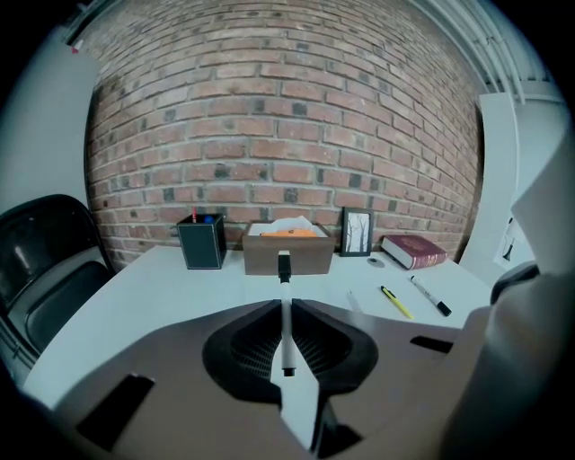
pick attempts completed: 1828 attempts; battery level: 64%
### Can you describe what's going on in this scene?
A gripper is held over a white table set against a brick wall. Along the back of the table are a dark pen holder, an open box with things inside, a framed picture of trees and a dark red book, with a few writing tools lying nearer the front. A black chair sits off to the left.

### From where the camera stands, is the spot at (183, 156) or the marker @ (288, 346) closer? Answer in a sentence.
Comparing the spot at (183, 156) and the marker @ (288, 346), the smaller distance from the camera belongs to the marker @ (288, 346).

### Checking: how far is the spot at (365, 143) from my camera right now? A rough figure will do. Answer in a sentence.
The spot at (365, 143) has a depth from the camera of 33 cm.

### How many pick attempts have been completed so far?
So far, 1828 pick attempts have been completed.

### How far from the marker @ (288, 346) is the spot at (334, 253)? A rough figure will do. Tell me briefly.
The spot at (334, 253) and the marker @ (288, 346) are 36 cm apart.

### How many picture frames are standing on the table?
There is one picture frame on the table.

